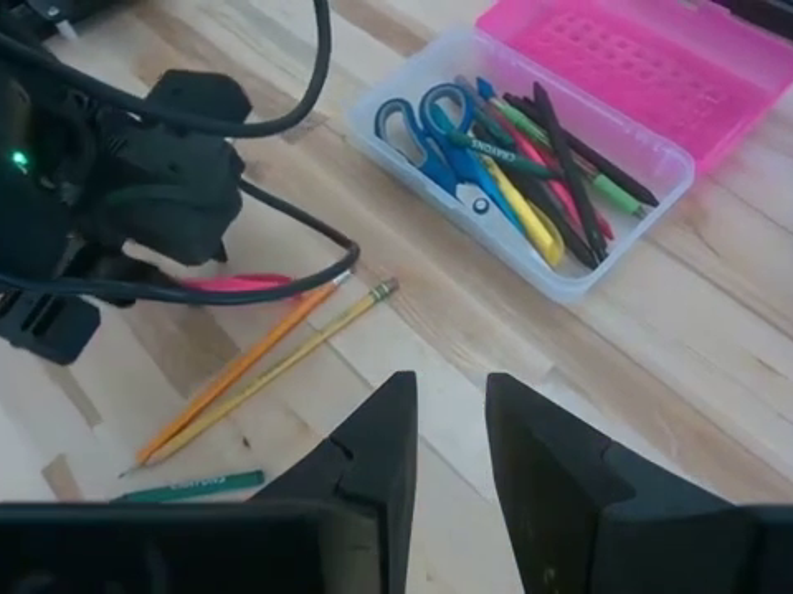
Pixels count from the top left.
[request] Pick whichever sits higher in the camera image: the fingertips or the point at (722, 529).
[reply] the fingertips
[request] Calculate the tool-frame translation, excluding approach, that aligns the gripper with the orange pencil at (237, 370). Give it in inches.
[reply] left: 4.5 / down: 4.1
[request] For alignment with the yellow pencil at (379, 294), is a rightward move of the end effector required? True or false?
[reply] false
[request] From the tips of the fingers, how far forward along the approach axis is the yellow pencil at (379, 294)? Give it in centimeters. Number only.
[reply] 24.1
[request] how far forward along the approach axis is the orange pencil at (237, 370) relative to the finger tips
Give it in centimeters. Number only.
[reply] 20.6
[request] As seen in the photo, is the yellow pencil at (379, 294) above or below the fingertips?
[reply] above
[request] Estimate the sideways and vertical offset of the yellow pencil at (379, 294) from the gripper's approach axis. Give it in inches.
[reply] left: 1.0 / down: 2.6
